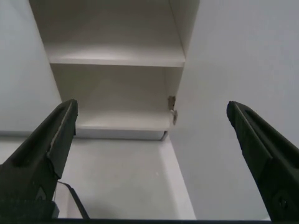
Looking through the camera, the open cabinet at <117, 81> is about 88.4 centimetres away.
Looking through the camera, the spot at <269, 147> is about 9.0 centimetres away.
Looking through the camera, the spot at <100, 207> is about 66.1 centimetres away.
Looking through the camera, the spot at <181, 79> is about 59.9 centimetres away.
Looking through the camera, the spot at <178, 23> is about 64.8 centimetres away.
